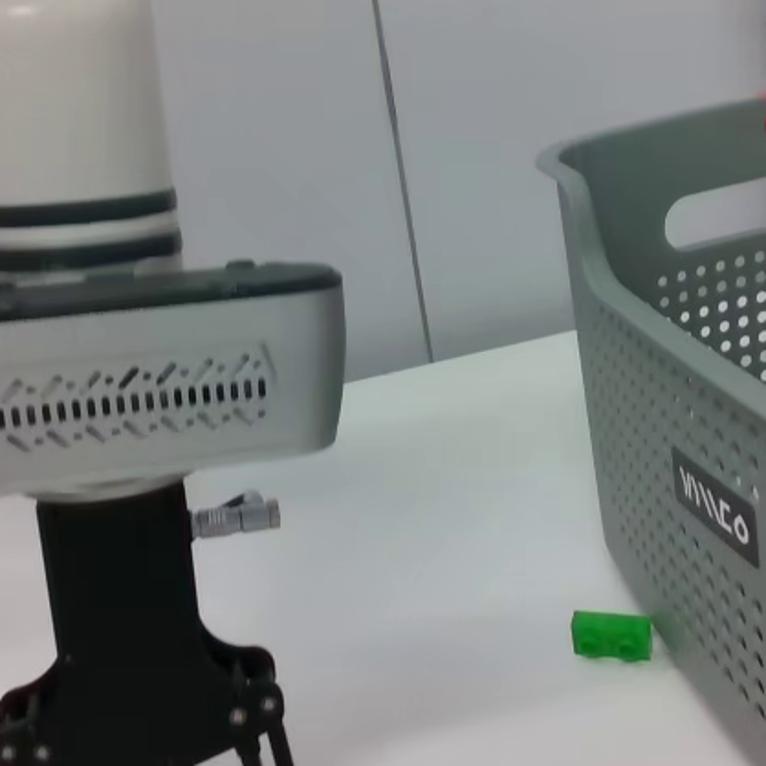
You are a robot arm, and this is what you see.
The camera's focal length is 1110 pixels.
Prompt: Before the grasp: does the small green block fit within a 0.8 cm grip aperture?
Response: No

Prompt: how far away is the small green block from the camera in this shot
Answer in centimetres. Answer in a sentence.
Response: That's 44.7 cm.

Prompt: wondering how long the small green block is
Answer in centimetres. Tell me briefly.
Response: 3.1 cm or so.

